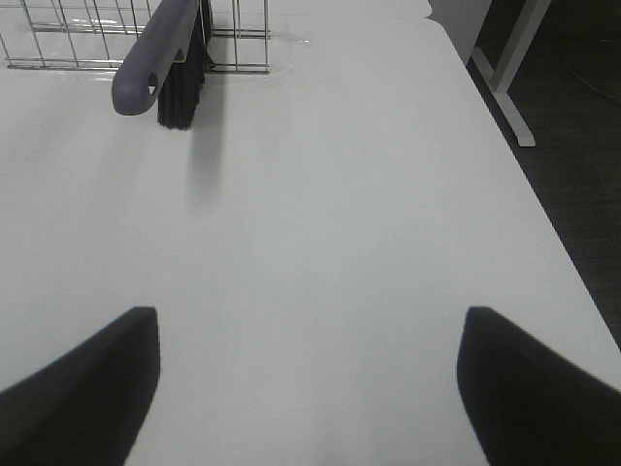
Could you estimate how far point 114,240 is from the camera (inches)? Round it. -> 17 in or so.
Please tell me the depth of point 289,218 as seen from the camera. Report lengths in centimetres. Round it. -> About 45 cm.
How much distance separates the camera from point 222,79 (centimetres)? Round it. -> I'd estimate 58 cm.
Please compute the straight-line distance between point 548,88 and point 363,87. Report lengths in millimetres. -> Roughly 1527 mm.
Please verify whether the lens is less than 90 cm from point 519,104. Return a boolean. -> False
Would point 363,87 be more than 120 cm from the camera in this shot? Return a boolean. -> False
